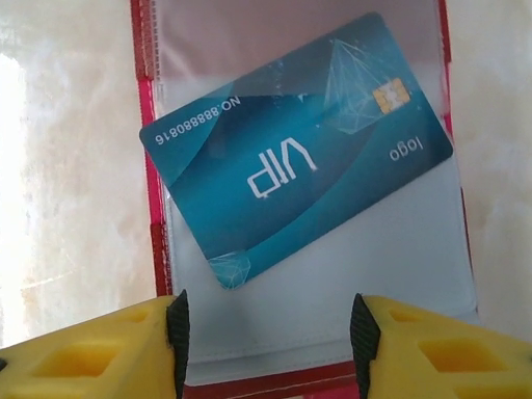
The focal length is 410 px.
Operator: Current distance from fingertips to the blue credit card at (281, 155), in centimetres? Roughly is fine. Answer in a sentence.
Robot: The distance separating the blue credit card at (281, 155) from the fingertips is 5 centimetres.
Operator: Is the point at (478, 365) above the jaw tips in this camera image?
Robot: No.
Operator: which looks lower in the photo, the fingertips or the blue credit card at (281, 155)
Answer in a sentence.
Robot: The fingertips are lower in the photo.
